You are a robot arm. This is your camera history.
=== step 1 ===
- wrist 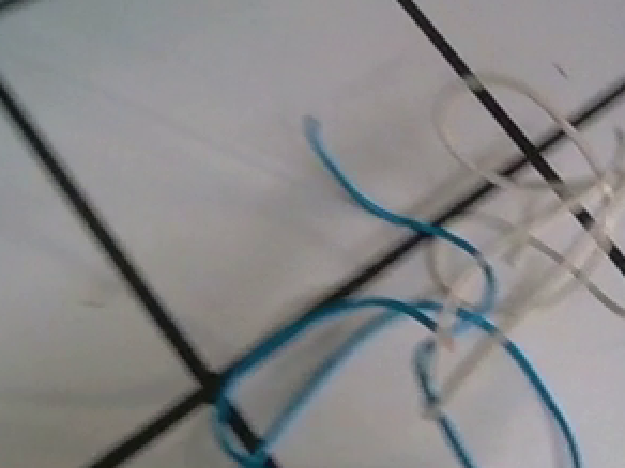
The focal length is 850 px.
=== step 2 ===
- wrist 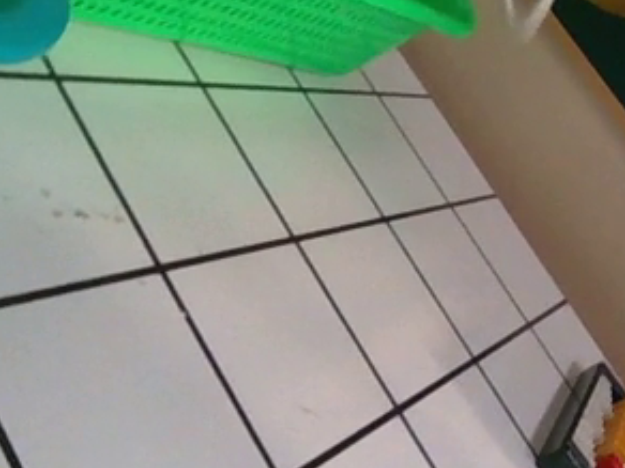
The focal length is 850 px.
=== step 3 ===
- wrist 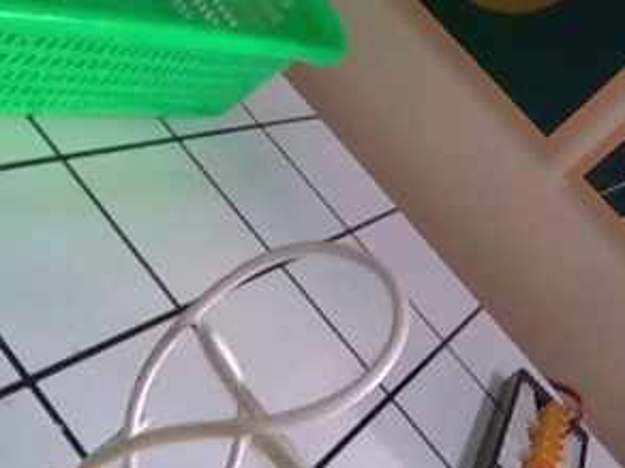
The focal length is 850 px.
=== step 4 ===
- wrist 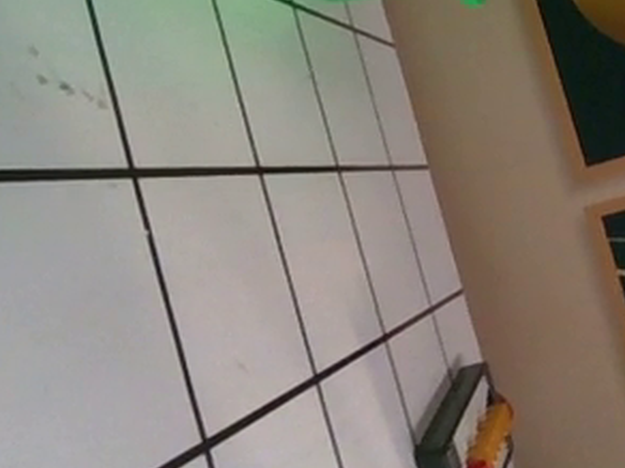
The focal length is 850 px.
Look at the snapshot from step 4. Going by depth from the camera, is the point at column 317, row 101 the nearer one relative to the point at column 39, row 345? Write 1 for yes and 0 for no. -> 0
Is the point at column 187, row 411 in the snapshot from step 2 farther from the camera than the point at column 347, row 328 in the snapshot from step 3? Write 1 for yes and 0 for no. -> 0
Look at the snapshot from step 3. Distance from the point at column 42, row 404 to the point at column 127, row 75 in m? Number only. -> 0.18
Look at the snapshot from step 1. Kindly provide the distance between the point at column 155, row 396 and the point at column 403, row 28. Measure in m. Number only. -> 0.11
